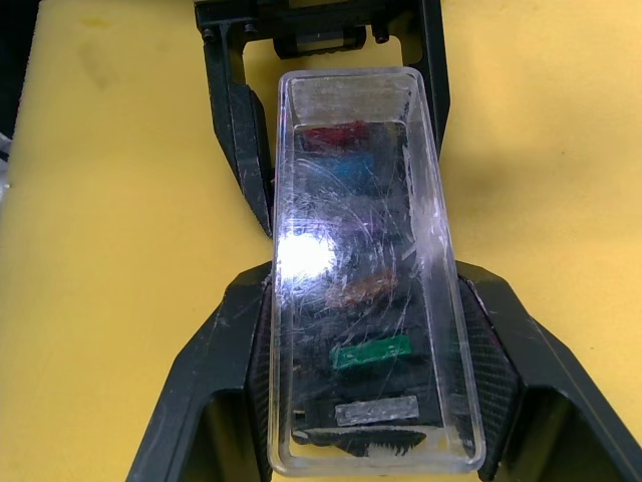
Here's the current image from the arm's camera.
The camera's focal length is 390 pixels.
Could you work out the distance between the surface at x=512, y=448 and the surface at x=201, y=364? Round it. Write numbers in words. Five centimetres.
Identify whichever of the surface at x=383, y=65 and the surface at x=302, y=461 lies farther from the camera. The surface at x=383, y=65.
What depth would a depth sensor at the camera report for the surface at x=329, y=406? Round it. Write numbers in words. Eight centimetres.
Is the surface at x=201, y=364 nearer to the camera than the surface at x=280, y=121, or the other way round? The surface at x=201, y=364.
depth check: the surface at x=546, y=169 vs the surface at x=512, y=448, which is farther The surface at x=546, y=169.
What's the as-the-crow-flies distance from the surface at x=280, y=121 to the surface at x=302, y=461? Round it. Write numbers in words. Nine centimetres.
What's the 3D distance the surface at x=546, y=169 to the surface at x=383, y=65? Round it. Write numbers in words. Seven centimetres.
